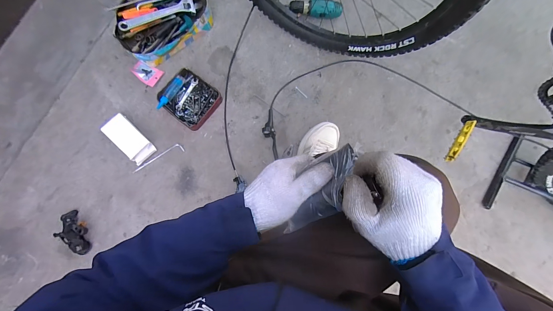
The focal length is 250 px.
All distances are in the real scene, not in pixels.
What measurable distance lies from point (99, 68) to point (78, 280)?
2.566 feet

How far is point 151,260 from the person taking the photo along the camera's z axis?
0.286m

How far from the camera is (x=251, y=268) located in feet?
1.206

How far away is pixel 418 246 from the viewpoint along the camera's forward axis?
0.847ft

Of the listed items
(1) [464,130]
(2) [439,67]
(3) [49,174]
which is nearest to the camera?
(1) [464,130]

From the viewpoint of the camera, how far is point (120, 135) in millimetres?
768

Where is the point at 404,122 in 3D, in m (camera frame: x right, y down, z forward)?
(0.459, -0.118, 0.877)

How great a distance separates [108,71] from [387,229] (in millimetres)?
949

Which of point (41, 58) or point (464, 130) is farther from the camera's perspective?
point (41, 58)

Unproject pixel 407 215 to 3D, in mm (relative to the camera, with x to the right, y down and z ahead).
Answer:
(131, 60, 245)

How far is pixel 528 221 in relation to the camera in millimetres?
849

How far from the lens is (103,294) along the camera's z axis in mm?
263

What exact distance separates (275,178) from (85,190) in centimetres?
75.5

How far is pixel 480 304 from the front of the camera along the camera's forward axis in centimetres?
25.6

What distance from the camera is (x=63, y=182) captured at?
2.559ft

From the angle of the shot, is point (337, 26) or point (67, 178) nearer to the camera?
point (67, 178)

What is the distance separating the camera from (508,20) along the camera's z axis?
38.19 inches

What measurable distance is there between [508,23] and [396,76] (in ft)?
1.812

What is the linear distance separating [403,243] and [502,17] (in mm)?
1216

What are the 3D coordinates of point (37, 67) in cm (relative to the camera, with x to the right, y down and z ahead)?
(-79.0, -29.2, 81.9)

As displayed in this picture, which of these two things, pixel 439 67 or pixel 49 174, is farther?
pixel 439 67

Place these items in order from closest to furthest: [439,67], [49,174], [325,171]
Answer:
[325,171], [49,174], [439,67]

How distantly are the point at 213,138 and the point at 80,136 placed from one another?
421 millimetres
